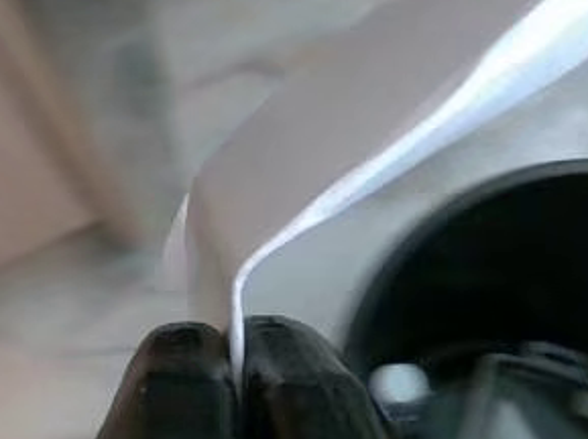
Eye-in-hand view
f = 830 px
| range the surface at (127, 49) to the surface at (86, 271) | 233 mm |
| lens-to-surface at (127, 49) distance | 836 mm |
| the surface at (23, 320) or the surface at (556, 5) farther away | the surface at (23, 320) |
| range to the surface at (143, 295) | 765 mm |
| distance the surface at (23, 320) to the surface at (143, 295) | 119 mm |
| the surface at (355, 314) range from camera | 452 mm |
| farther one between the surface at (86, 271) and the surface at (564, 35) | the surface at (86, 271) |
